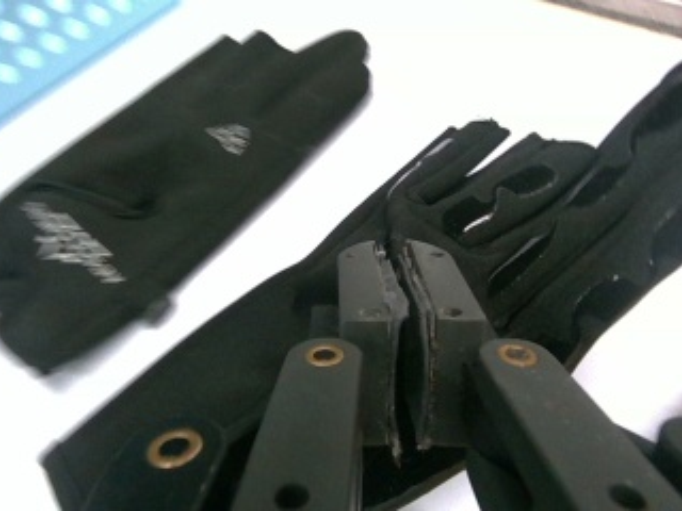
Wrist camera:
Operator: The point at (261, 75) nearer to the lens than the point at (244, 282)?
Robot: Nope
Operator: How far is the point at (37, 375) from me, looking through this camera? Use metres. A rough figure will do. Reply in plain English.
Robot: The picture puts the point at (37, 375) at a depth of 0.18m.
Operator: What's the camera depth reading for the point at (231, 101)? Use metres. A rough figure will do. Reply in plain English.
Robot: Along the camera's viewing axis, the point at (231, 101) is 0.22m out.
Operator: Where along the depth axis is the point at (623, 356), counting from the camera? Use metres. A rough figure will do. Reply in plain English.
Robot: The point at (623, 356) has a depth from the camera of 0.15m.
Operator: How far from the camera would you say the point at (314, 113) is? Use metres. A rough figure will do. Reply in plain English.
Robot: Relative to the camera, the point at (314, 113) sits at a depth of 0.22m.
